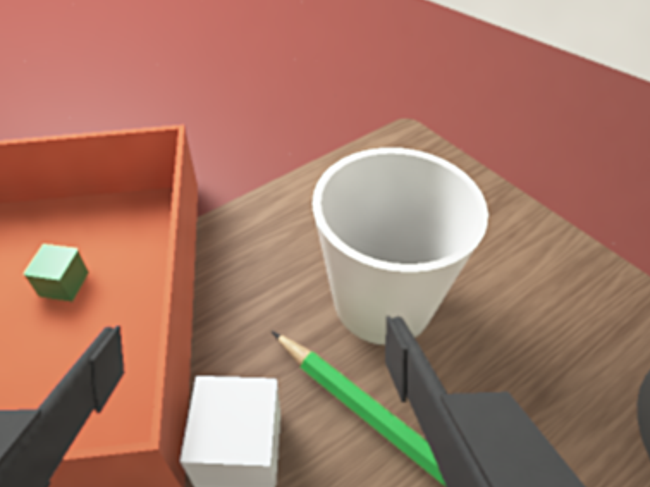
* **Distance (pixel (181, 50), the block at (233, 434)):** 15.0in.
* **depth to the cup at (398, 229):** 11.2in.
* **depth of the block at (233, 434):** 8.1in.
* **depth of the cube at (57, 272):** 10.6in.
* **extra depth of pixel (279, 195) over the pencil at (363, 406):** 4.0in.
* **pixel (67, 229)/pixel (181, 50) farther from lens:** Pixel (181, 50).
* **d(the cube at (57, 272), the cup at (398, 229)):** 7.3in.
